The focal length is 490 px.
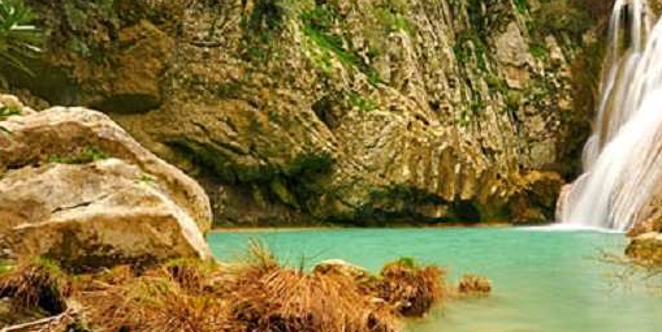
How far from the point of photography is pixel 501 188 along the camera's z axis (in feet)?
59.4

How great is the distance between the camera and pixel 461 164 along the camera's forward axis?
17289 millimetres

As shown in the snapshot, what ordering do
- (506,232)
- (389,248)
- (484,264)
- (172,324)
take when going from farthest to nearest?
(506,232), (389,248), (484,264), (172,324)

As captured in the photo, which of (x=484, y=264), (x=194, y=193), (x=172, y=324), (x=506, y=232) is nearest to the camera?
(x=172, y=324)

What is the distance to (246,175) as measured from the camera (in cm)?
1643

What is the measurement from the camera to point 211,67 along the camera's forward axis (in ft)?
50.7

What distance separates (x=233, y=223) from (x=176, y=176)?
11.4 metres

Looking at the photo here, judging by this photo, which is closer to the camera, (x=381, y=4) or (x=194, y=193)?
(x=194, y=193)

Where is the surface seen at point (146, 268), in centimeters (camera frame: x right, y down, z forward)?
(-149, 87, 444)

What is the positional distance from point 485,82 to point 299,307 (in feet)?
61.7

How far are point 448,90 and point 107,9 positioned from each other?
1114 centimetres

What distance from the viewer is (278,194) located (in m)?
17.0

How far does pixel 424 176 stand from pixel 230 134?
643cm

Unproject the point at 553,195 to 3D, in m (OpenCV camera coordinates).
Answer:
(9.23, 1.25, 18.73)

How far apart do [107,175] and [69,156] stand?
1.62 ft

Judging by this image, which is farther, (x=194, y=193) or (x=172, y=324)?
(x=194, y=193)

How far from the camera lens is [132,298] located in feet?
10.7

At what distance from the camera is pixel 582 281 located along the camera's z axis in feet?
19.4

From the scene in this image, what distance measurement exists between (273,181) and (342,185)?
7.61 feet

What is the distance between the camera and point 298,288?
342cm

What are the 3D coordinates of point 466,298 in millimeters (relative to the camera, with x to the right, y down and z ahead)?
(1486, 1453, 5088)

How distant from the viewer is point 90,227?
4622 mm

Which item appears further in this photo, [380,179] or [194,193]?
[380,179]
